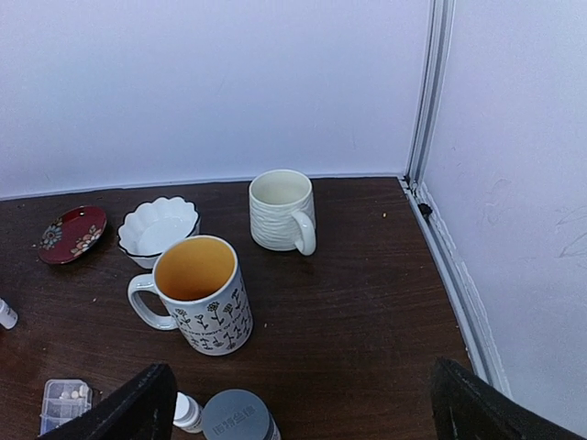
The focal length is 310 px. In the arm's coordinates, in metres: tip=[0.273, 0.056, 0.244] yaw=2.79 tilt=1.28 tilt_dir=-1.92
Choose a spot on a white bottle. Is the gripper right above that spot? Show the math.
White bottle: pixel (188, 410)
Where the gripper would land: below the image
Error right in the image ≈ -0.107 m
Error up in the image ≈ 0.032 m
Image right, in the arm's axes = (cos(yaw), sin(yaw)) = (cos(2.79), sin(2.79)) = (-0.939, 0.344)
Image up, in the arm's axes = (-sin(yaw), cos(yaw)) = (-0.344, -0.939)
Move = error right × image right + error up × image up = -0.107 × (-0.939, 0.344) + 0.032 × (-0.344, -0.939) = (0.089, -0.067) m
New position = tip + move = (0.273, 0.056) + (0.089, -0.067) = (0.362, -0.011) m
Distance to move = √(0.089² + (-0.067)²) = 0.111 m
Lined up (within 0.02 m)? 0.111 ≥ 0.02, so no
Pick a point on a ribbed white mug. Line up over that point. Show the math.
Ribbed white mug: pixel (280, 192)
Where the gripper would land: below the image
Error right in the image ≈ -0.032 m
Error up in the image ≈ 0.351 m
Image right, in the arm's axes = (cos(yaw), sin(yaw)) = (cos(2.79), sin(2.79)) = (-0.939, 0.344)
Image up, in the arm's axes = (-sin(yaw), cos(yaw)) = (-0.344, -0.939)
Move = error right × image right + error up × image up = -0.032 × (-0.939, 0.344) + 0.351 × (-0.344, -0.939) = (-0.091, -0.341) m
New position = tip + move = (0.273, 0.056) + (-0.091, -0.341) = (0.182, -0.285) m
Distance to move = √((-0.091)² + (-0.341)²) = 0.353 m
Lined up before moving (within 0.02 m)? 0.353 ≥ 0.02, so no
